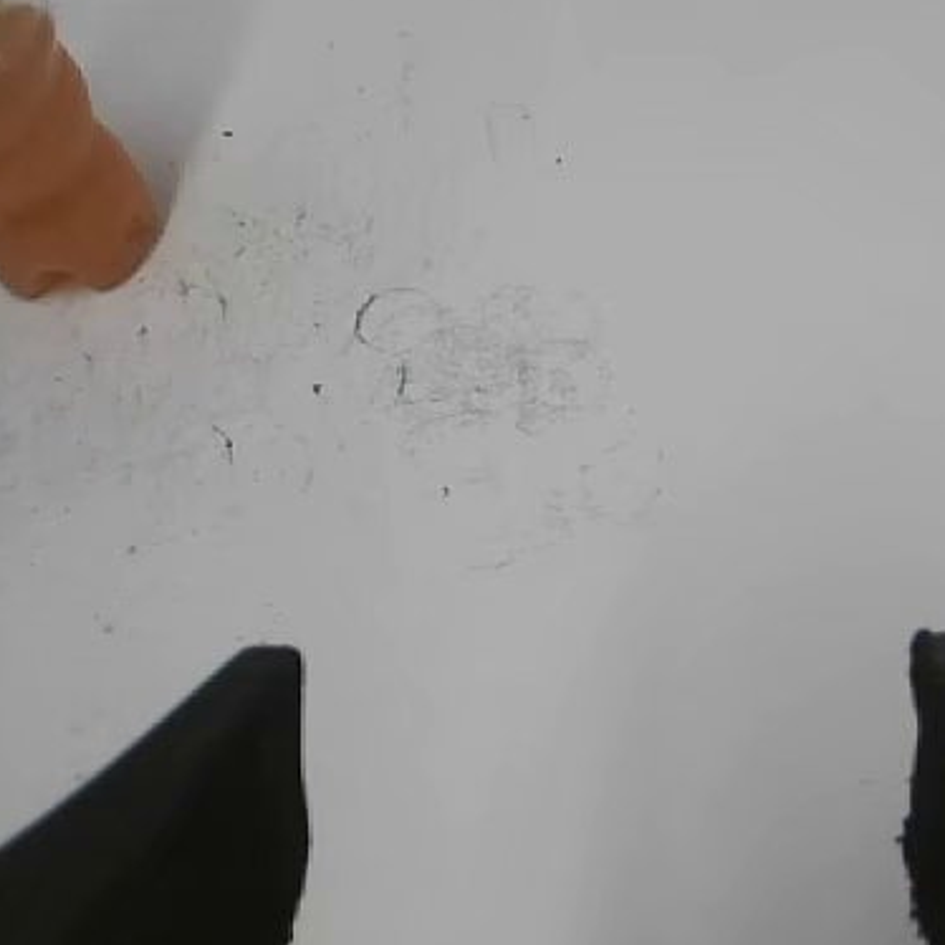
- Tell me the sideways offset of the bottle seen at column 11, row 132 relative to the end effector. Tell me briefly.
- About 174 mm left.
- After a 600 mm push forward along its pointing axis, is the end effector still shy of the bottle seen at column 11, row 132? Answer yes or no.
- no
